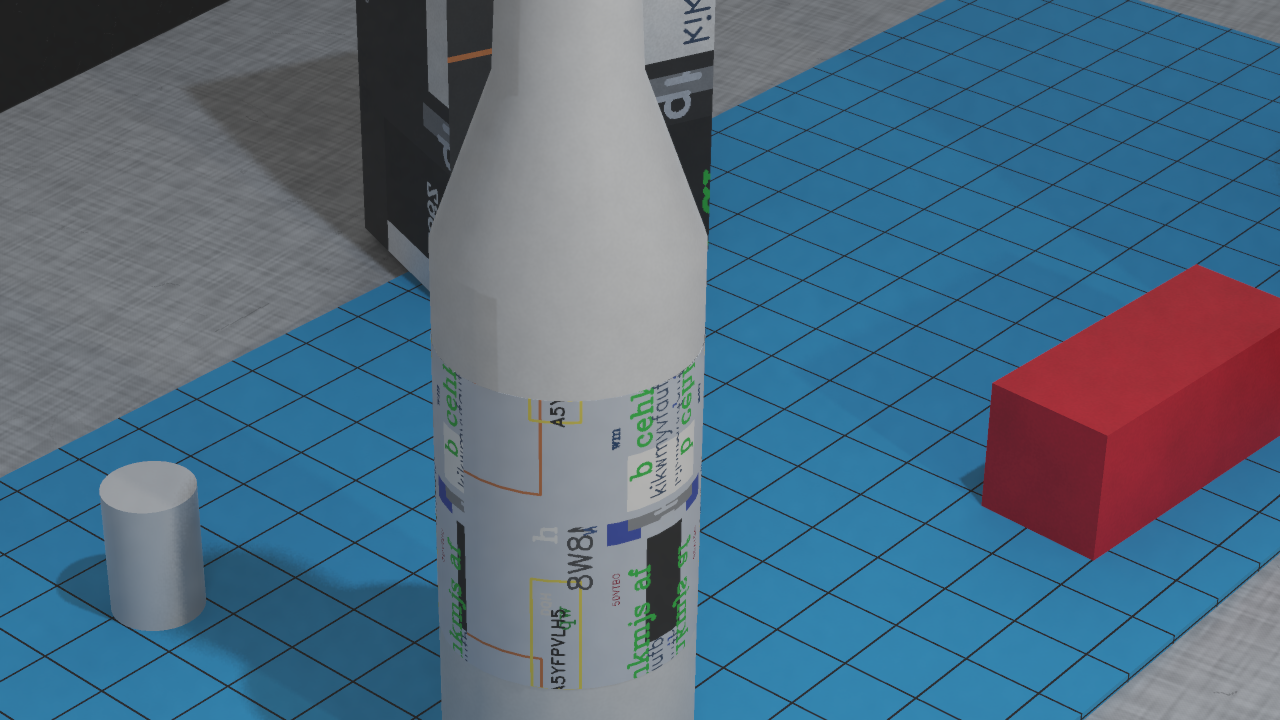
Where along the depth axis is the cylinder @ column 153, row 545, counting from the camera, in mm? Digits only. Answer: 697
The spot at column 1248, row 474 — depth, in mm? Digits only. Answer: 780
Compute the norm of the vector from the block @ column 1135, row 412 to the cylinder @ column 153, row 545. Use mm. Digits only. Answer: 256
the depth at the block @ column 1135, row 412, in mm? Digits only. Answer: 733
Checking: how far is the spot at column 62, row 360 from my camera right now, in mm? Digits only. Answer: 831
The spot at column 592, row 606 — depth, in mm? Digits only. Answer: 614
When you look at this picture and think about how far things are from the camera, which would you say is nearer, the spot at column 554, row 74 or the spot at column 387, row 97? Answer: spot at column 554, row 74
